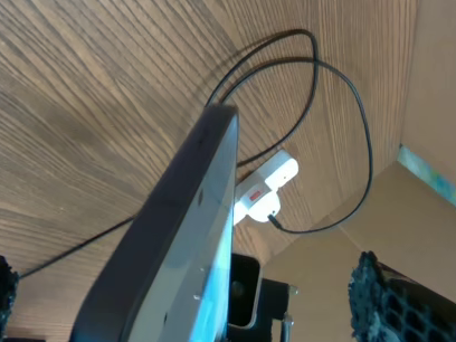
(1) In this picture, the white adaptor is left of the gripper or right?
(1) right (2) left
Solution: 1
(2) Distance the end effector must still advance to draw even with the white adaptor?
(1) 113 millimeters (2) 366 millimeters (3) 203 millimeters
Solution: 2
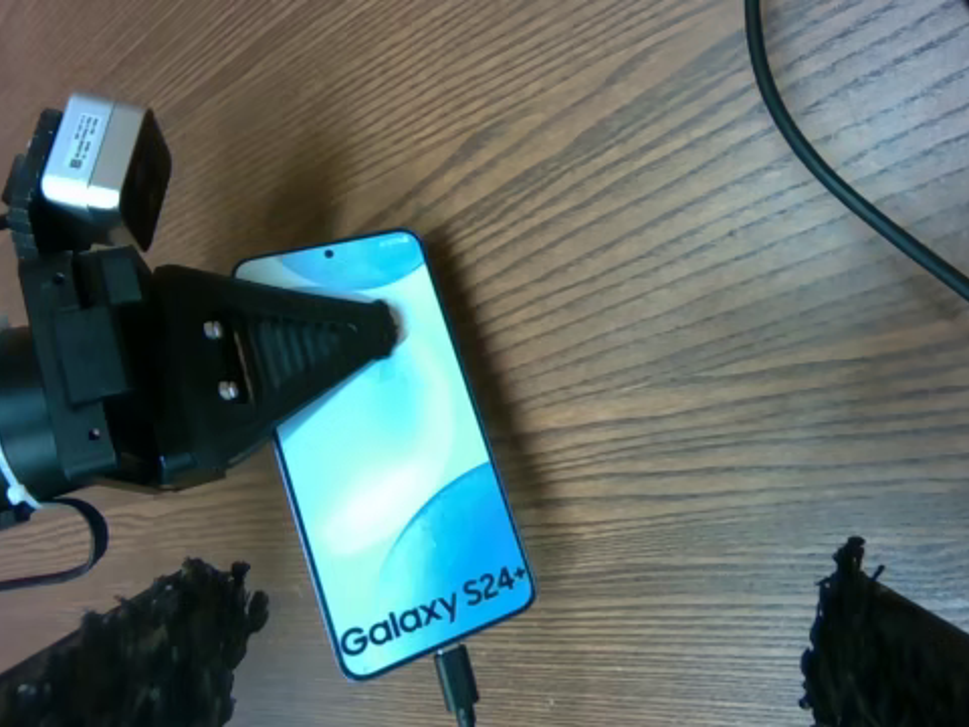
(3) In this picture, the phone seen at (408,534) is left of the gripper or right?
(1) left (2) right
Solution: 1
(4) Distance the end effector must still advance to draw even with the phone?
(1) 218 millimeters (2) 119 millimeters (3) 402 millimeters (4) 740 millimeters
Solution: 2
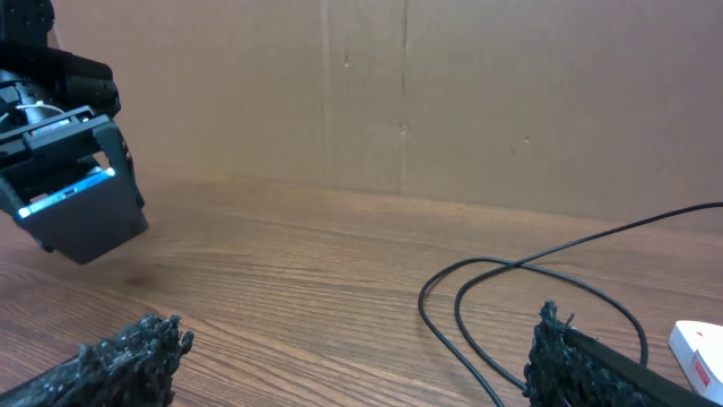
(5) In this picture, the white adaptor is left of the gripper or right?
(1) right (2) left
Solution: 1
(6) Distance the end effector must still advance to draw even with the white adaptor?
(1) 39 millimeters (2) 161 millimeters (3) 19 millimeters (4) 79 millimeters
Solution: 2
